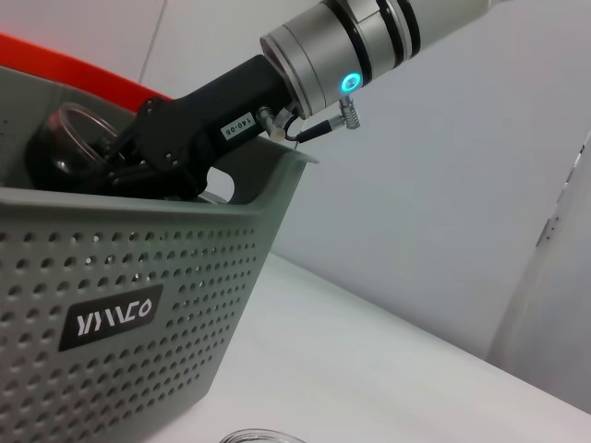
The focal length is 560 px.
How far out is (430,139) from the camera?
0.842 metres

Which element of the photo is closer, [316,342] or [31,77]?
[31,77]

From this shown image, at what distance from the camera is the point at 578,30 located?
2.527ft

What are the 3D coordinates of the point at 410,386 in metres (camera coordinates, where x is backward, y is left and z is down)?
(-0.586, -0.125, 0.167)

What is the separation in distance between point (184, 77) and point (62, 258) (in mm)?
447

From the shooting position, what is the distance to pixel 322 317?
696mm

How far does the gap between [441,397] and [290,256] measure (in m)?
0.394

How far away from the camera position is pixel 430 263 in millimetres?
850

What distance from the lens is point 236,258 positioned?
338 millimetres

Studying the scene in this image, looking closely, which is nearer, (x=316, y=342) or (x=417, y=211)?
(x=316, y=342)

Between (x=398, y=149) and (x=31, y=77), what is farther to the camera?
(x=398, y=149)

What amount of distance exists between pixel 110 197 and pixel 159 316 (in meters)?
0.086

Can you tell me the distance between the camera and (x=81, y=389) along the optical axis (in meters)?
0.254

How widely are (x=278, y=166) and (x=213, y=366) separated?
0.149 metres

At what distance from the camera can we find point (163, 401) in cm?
33.1

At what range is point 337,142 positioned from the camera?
89.1cm

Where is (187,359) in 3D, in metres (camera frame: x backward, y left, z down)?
(-0.336, 0.060, 0.080)

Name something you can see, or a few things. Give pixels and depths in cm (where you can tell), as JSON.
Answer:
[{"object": "bin", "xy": [138, 305], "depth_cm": 26.4}, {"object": "glass teacup", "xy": [75, 129]}]
